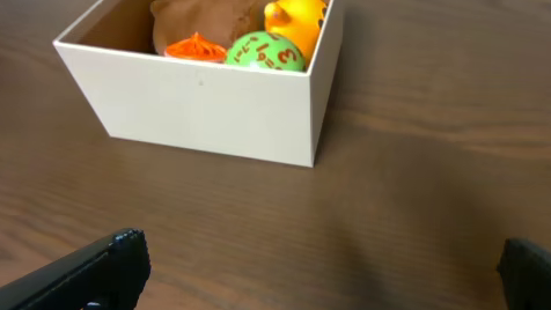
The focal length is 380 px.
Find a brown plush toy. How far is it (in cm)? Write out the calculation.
Position in the image: (201, 9)
Edges: (155, 20), (253, 10)
Span in the image = sqrt((253 - 155)^2 + (20 - 10)^2) = 99 px
Physical span ≈ 8.9 cm
Depth = focal length * physical span / span in the image = 380 * 8.9 / 99 = 34.2 cm
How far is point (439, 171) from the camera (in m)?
0.31
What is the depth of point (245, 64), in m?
0.26
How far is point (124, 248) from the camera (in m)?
0.09
